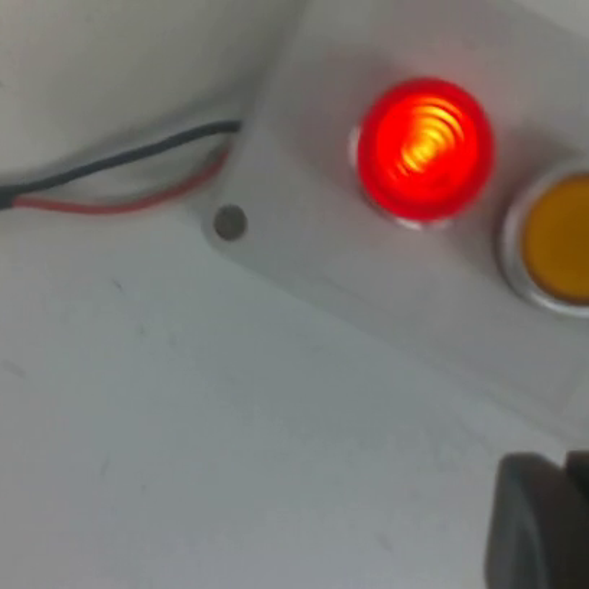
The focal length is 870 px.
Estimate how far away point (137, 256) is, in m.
0.27
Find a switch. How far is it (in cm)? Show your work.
Pixel: (428, 149)
Endpoints: (385, 209), (464, 90)
Apparent size = √((464 - 385)² + (209 - 90)²) = 143 px
Physical size ≈ 2.8 cm
Depth = focal length × physical size / apparent size = 870 × 2.8 / 143 = 17.0 cm
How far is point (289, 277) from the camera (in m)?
0.20
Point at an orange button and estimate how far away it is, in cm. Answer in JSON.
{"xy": [586, 238], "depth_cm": 18.4}
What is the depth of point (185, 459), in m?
0.27
